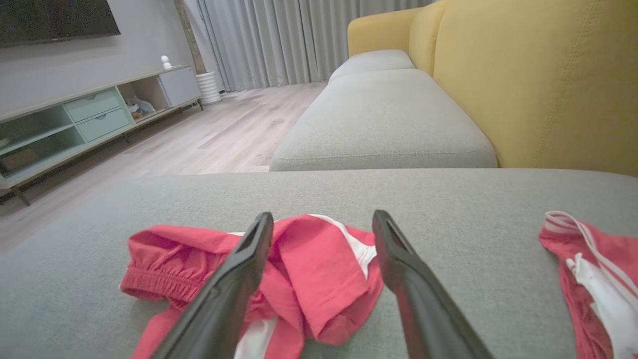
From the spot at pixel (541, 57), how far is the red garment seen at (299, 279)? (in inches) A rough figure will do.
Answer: 23
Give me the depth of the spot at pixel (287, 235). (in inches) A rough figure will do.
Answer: 10
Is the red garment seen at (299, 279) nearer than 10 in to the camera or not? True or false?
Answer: True.
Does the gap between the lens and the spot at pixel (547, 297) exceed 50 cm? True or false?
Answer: False.
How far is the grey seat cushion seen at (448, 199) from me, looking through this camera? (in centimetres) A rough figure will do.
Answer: 33
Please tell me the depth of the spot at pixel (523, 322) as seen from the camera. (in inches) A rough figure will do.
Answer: 8
